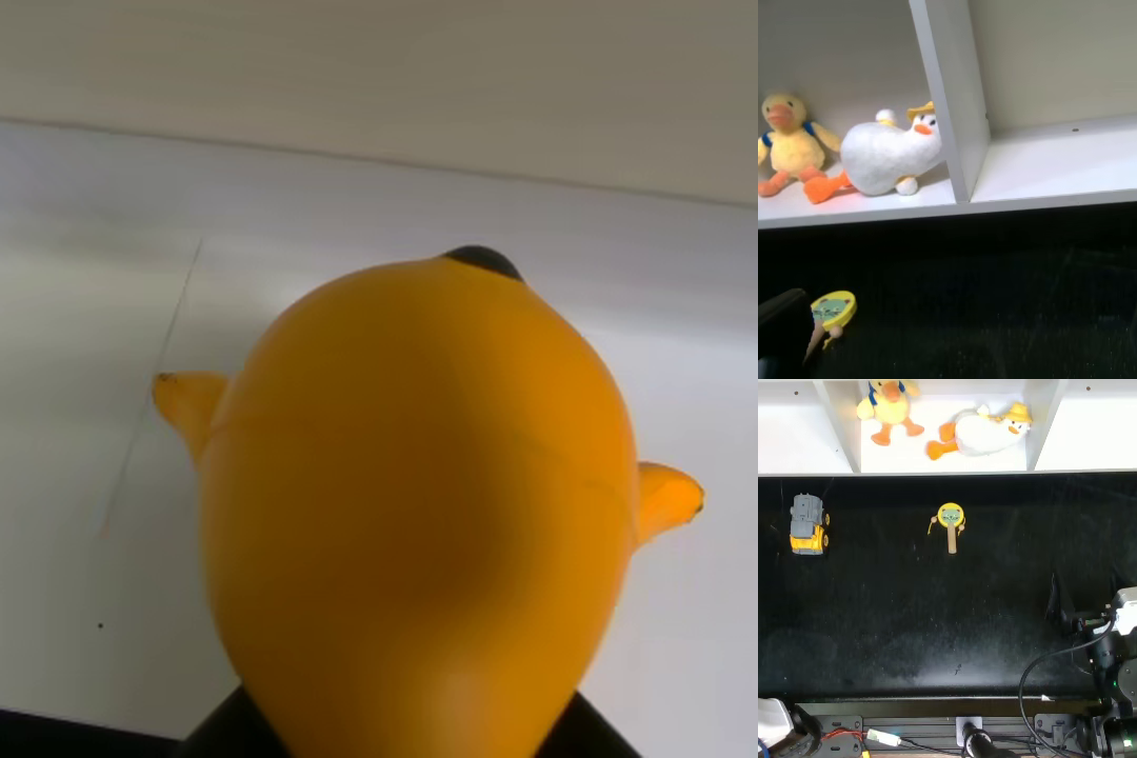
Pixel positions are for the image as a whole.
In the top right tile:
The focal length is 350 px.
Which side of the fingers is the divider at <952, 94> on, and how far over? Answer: 27mm to the left
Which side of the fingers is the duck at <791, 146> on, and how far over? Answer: 243mm to the left
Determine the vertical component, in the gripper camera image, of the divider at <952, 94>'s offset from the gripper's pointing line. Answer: 4mm up
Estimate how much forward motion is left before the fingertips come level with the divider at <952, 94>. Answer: approx. 244mm
